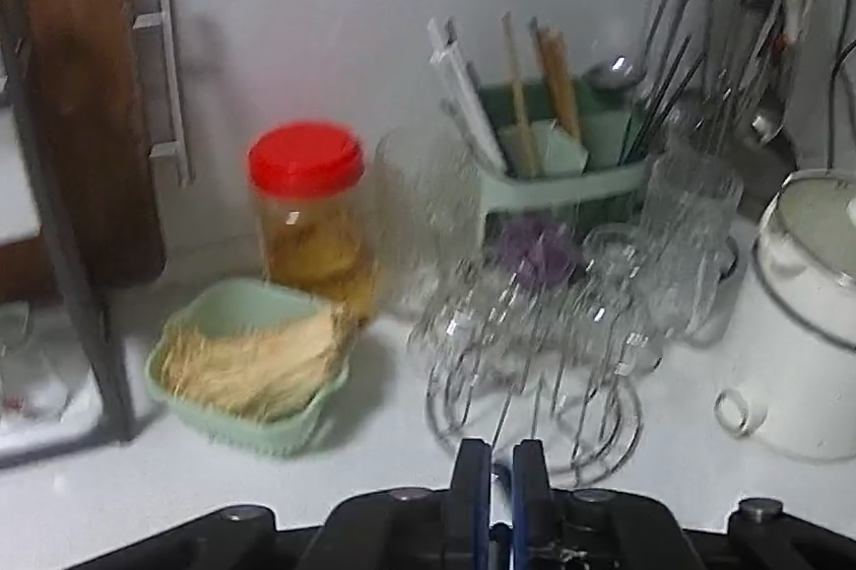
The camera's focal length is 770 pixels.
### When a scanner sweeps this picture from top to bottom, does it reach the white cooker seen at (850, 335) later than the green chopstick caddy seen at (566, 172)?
Yes

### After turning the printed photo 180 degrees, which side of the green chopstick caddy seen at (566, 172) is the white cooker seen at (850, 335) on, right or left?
Left

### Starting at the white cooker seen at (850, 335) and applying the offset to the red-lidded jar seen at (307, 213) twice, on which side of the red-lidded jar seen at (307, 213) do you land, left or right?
Left

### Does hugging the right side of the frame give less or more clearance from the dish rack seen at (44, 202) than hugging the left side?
More

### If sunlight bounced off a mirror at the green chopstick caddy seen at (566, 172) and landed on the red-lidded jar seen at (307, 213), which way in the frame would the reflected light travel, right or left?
Left

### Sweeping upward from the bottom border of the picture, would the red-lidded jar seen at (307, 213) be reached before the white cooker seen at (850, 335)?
No

